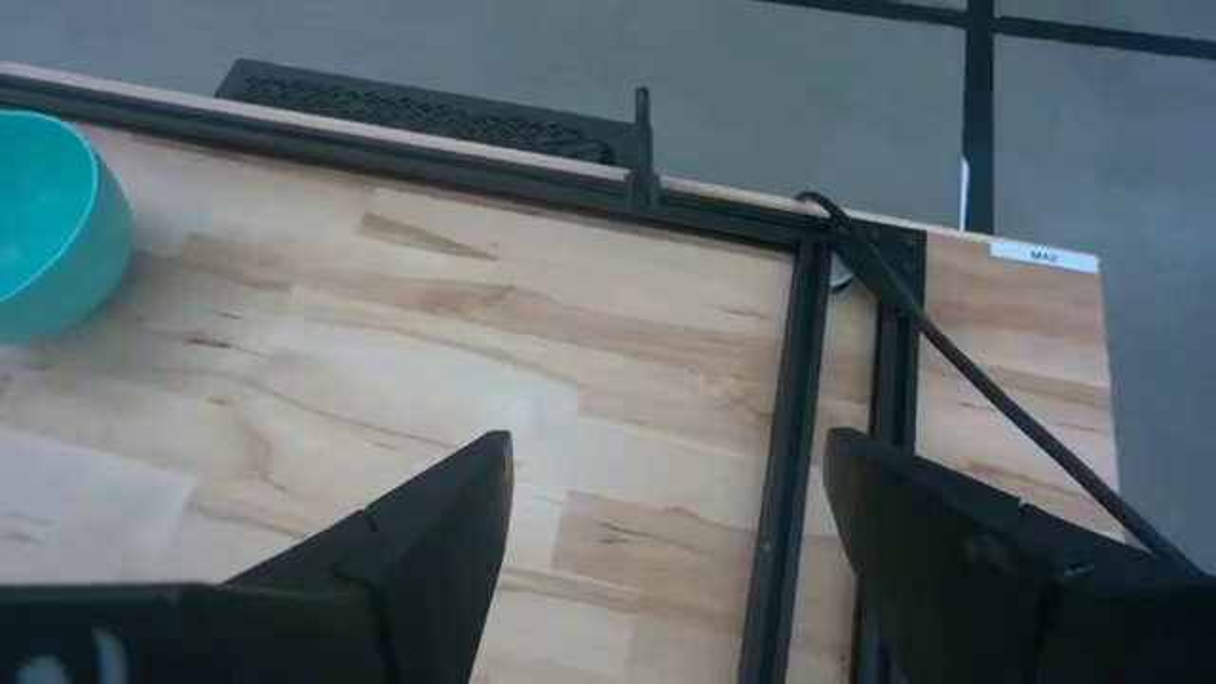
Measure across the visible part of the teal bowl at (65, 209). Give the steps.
Actual size ≈ 12.4 cm
Opposite edges: (66, 124), (66, 329)
Size in pixels = 329 - 124 = 205 px
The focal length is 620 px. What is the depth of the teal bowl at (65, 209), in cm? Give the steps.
Distance = focal length × actual size / size in pixels = 620 × 12.4 / 205 = 37.5 cm
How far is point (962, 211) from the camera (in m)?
1.448
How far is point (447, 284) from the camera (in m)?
0.404
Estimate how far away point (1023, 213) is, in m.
1.445
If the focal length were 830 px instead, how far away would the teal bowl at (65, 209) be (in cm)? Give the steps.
Distance = focal length × actual size / size in pixels = 830 × 12.4 / 205 = 50.2 cm
